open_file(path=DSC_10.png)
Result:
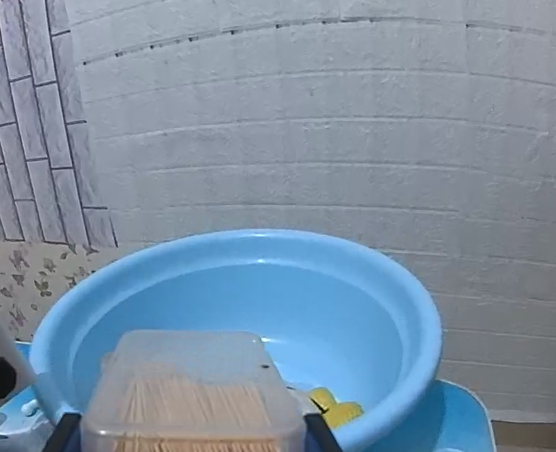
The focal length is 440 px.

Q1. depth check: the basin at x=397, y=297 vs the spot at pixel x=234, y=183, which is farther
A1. The spot at pixel x=234, y=183 is deeper.

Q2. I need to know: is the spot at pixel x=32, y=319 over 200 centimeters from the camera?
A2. No.

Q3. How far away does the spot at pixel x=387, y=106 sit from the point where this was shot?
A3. About 66.4 centimeters.

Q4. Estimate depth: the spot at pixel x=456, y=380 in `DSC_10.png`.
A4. That's 81.5 centimeters.

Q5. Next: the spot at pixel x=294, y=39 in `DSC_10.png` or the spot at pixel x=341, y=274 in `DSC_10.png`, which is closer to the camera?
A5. The spot at pixel x=341, y=274 in `DSC_10.png` is closer to the camera.

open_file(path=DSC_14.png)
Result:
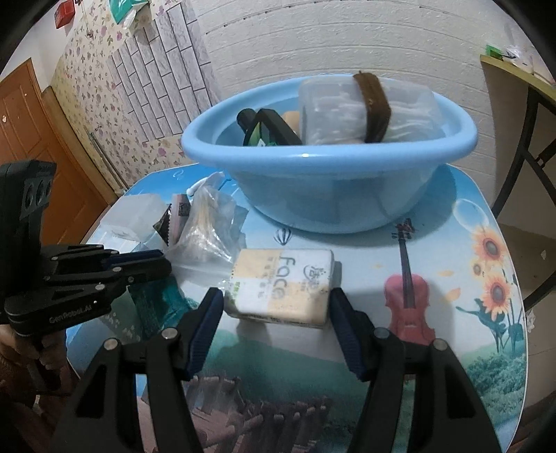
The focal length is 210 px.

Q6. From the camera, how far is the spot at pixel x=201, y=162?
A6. About 10.9 centimeters.

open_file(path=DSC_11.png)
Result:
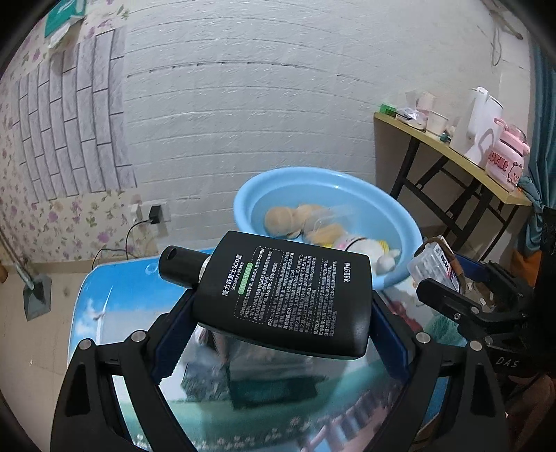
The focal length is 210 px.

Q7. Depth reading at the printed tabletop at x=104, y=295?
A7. The camera is 22.1 centimeters from the printed tabletop at x=104, y=295.

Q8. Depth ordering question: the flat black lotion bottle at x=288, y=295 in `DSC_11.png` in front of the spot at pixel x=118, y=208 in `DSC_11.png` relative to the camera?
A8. Yes.

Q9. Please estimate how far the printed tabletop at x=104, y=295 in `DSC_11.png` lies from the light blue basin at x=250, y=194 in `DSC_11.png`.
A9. approx 26.5 centimeters

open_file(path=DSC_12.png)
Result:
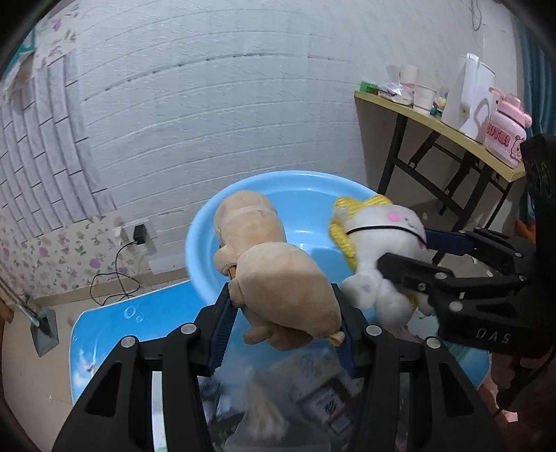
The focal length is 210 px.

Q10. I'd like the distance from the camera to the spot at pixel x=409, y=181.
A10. 104.2 centimeters.

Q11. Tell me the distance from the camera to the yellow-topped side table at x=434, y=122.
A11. Close to 37.1 centimeters.

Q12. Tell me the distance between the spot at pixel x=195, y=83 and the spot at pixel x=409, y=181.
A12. Roughly 115.1 centimeters.

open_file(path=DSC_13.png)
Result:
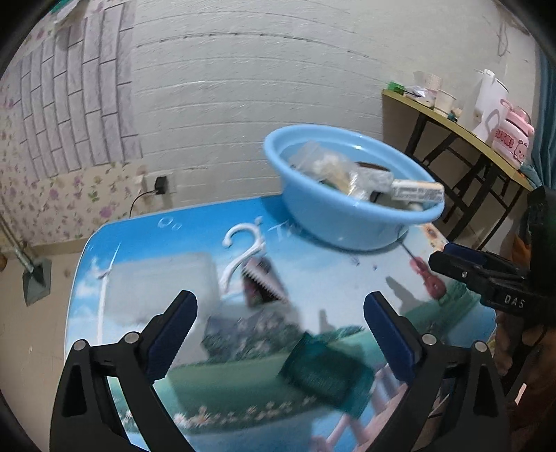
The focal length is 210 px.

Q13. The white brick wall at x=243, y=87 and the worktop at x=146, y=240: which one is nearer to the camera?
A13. It's the worktop.

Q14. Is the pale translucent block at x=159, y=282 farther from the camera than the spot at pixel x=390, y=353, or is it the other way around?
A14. The pale translucent block at x=159, y=282, it's more distant.

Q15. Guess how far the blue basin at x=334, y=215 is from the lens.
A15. Roughly 21.2 centimeters.

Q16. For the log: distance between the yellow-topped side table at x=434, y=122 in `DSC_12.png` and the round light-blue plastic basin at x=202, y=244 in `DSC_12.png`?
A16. approx 56.9 centimeters

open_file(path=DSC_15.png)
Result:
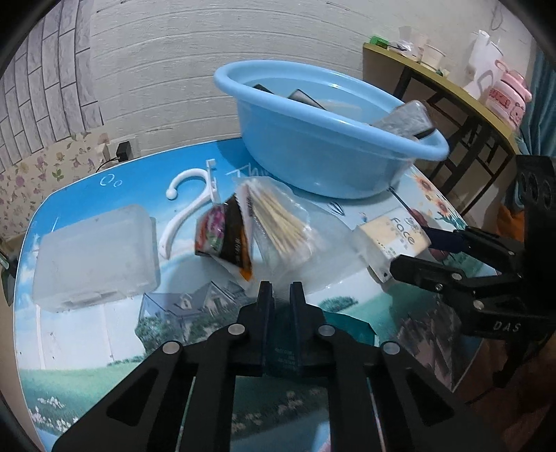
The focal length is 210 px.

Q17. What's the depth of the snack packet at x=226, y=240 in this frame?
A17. I'd say 12.9 centimeters.

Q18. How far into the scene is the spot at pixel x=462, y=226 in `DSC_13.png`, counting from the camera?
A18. I'd say 54.7 centimeters.

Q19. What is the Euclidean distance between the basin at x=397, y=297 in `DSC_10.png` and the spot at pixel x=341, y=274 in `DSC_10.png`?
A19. approx 6.1 centimeters

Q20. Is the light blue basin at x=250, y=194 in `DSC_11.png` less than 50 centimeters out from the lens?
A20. Yes.

